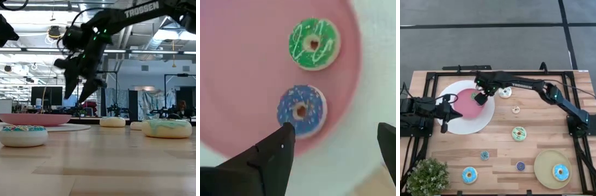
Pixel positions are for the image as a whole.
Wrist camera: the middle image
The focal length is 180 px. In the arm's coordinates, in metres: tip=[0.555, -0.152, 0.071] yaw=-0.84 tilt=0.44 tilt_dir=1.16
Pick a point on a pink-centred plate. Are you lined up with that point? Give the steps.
Pink-centred plate: pixel (210, 82)
Spot straight below the gripper: (343, 120)
Offset right in the image ≈ -0.143 m
Offset up in the image ≈ 0.040 m
Image right, in the arm's axes = (cos(yaw), sin(yaw)) = (cos(-0.84), sin(-0.84)) = (0.667, -0.745)
Image up, in the arm's axes = (-sin(yaw), cos(yaw)) = (0.745, 0.667)
Move = offset right × image right + offset up × image up = -0.143 × (0.667, -0.745) + 0.040 × (0.745, 0.667) = (-0.066, 0.133) m
Goal = tip + move = (0.555, -0.152) + (-0.066, 0.133) = (0.489, -0.019) m
Length of the move = √((-0.066)² + 0.133²) = 0.148 m
Lined up (within 0.02 m)? 0.148 ≥ 0.02, so no
